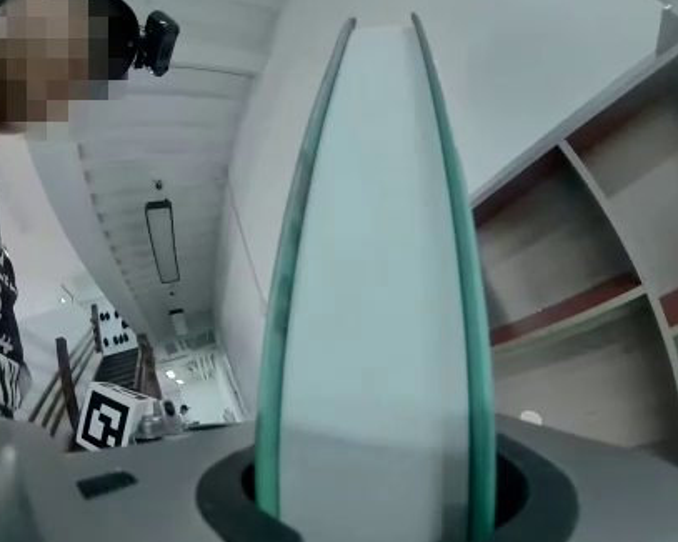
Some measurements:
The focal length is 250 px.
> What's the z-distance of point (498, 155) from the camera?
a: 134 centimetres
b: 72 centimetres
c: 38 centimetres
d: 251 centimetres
c
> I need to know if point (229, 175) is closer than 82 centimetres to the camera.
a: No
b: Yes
a
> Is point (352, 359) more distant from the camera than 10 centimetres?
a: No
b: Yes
a
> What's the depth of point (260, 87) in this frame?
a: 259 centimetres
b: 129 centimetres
b
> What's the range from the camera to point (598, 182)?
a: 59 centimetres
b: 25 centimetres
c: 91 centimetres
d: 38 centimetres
b
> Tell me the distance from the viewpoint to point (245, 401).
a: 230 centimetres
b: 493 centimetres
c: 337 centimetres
c
